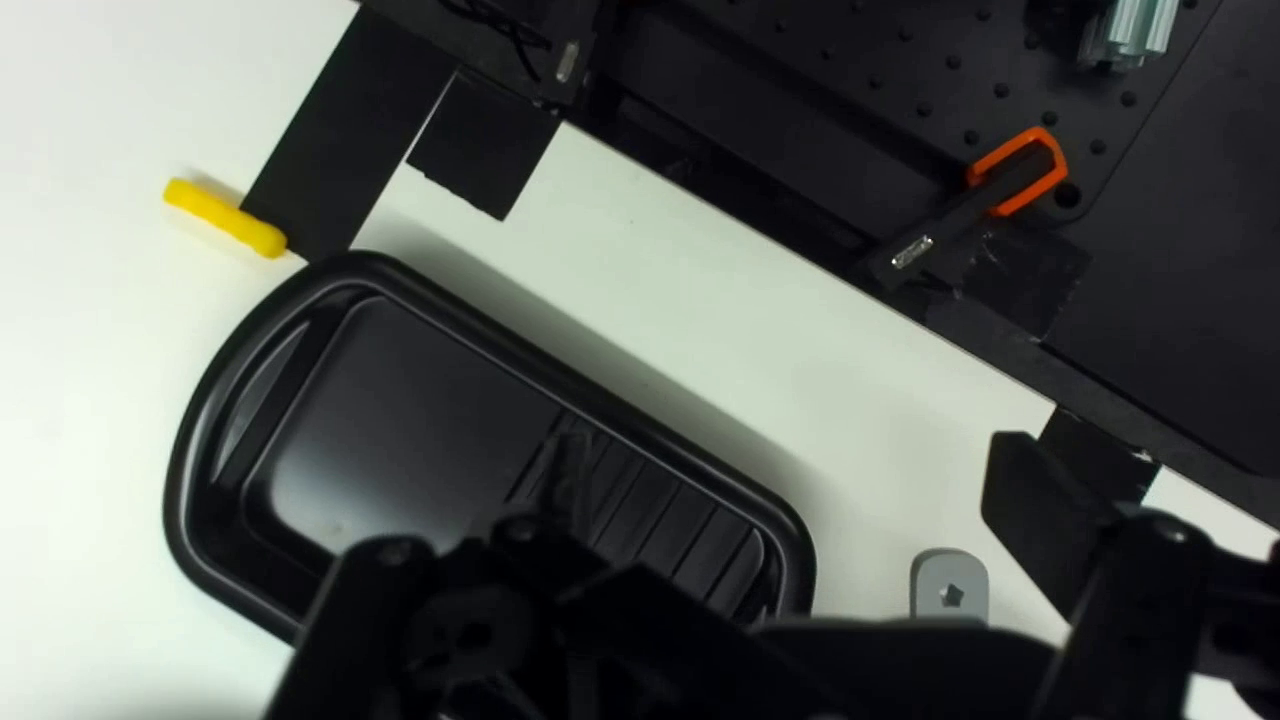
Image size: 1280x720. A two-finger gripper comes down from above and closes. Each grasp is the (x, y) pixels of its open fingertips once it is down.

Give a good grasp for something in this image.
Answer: [[915, 182], [975, 270]]

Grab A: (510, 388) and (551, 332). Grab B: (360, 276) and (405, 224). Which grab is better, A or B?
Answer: A

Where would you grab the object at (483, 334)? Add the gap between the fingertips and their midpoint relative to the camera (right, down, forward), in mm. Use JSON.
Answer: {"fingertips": [[498, 379], [544, 326]], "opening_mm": 31, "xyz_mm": [-52, -4, 315]}

